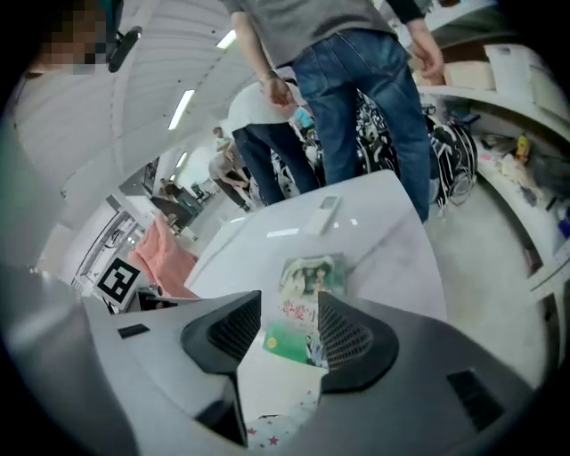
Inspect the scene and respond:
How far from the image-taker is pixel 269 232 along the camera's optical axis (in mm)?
498

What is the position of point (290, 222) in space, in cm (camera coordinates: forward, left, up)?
(46.3, -1.9, 1.8)

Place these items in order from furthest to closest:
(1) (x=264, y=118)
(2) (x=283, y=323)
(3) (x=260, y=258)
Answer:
(1) (x=264, y=118) > (3) (x=260, y=258) > (2) (x=283, y=323)

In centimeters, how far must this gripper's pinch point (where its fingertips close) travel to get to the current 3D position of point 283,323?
17.4

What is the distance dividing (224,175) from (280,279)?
1959 mm

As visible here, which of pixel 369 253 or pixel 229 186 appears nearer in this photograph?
pixel 369 253

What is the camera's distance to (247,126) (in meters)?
0.628

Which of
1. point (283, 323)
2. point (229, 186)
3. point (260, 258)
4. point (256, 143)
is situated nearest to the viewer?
point (283, 323)

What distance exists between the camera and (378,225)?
26.3 centimetres

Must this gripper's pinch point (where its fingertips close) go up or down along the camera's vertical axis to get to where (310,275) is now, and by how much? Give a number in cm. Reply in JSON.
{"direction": "down", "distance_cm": 4.8}

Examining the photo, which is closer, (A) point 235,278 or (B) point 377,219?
(B) point 377,219

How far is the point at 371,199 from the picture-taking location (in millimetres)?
323

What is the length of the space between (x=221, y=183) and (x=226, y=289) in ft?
6.258

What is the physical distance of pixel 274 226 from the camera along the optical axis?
503mm

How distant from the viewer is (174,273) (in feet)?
2.306

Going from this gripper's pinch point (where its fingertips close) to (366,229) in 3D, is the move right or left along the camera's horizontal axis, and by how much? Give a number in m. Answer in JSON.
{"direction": "right", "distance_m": 0.191}

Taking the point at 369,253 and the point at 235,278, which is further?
the point at 235,278

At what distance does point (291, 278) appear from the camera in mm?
288

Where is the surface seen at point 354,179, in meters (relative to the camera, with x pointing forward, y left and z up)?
(0.422, -0.245, 0.169)

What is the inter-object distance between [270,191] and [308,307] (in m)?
0.791

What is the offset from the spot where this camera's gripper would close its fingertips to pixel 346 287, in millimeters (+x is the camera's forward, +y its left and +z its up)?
(109, -116, -55)

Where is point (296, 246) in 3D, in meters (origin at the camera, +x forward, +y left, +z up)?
(0.365, -0.030, -0.053)

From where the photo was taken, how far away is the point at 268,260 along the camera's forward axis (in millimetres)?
389

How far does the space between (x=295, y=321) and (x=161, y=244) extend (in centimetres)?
108.6

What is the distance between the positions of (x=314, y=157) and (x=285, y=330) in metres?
1.290

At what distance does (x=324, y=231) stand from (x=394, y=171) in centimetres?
53.1

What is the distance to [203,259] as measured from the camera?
70.0 cm
